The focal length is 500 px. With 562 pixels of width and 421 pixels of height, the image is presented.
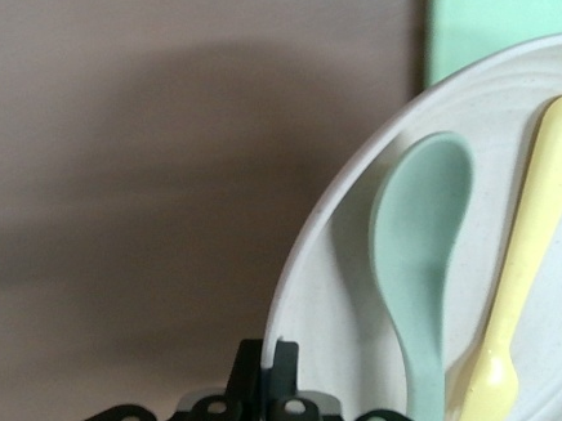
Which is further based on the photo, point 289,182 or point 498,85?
point 289,182

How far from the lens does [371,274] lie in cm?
17.3

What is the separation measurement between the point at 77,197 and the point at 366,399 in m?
0.164

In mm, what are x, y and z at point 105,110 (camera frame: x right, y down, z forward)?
(-83, -47, 237)

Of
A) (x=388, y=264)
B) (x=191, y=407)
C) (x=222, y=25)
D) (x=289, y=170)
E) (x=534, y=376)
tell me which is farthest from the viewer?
(x=289, y=170)

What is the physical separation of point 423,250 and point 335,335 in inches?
1.65

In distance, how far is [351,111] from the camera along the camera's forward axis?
0.912 ft

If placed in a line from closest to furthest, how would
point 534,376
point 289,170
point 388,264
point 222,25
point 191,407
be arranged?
point 191,407, point 388,264, point 534,376, point 222,25, point 289,170

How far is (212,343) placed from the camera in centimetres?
30.4

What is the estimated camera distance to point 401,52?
0.901ft

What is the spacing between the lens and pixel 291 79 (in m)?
0.260

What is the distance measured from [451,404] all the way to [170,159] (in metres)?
0.172

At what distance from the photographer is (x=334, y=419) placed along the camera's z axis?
4.85 inches

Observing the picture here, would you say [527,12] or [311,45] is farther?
[527,12]

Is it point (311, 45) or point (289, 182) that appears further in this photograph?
point (289, 182)

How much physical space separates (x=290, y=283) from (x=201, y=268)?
14.8 cm

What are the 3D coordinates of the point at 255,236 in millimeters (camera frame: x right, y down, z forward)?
(-14, 15, 287)

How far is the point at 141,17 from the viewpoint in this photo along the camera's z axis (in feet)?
0.744

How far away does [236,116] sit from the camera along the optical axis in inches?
10.17

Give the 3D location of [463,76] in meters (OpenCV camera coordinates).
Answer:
(0.053, -0.039, 0.142)

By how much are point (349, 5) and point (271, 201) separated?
0.113 metres

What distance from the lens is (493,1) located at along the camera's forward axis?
0.909 feet

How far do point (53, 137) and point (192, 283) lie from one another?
10.7cm
